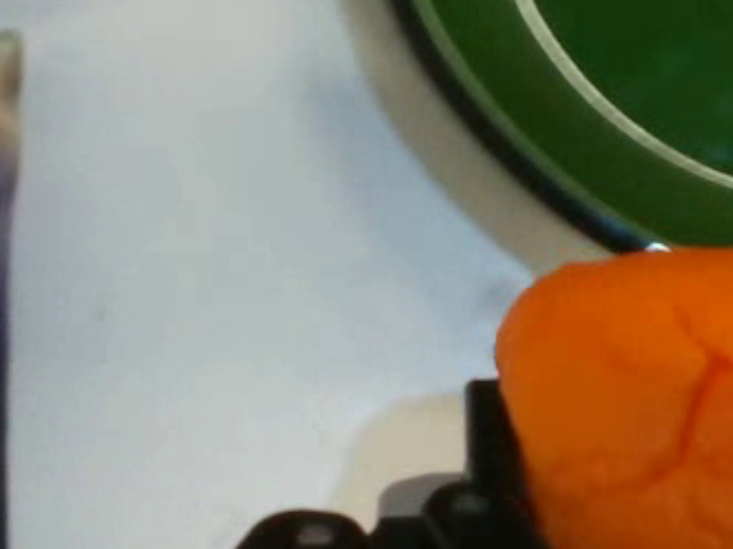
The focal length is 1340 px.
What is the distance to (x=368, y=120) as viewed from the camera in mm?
307

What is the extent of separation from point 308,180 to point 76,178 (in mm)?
52

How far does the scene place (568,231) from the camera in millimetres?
301

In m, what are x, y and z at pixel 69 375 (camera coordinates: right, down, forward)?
(-0.064, 0.022, 0.296)

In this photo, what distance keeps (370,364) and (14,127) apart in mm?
93

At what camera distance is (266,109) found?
0.308 metres

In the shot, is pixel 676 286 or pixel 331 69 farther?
pixel 331 69

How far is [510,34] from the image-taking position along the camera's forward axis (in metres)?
0.304

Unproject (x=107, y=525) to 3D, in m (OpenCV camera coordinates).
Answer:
(-0.054, 0.053, 0.289)

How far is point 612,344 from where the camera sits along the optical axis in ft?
0.526

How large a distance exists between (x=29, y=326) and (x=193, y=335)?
0.116 ft

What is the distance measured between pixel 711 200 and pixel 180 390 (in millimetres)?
125

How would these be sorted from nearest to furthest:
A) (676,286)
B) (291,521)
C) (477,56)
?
(291,521) < (676,286) < (477,56)

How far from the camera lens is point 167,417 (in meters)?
0.293

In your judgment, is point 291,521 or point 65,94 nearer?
point 291,521

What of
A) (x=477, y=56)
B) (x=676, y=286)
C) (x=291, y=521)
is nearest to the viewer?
(x=291, y=521)

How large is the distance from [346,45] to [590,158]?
6.4 centimetres

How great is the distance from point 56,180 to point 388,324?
82 mm

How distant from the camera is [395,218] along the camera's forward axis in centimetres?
30.2

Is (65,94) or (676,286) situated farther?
(65,94)

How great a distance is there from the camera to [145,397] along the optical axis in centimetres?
29.4

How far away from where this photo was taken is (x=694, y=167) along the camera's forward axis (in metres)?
0.301

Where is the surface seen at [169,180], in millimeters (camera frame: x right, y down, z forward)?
(-45, -21, 305)
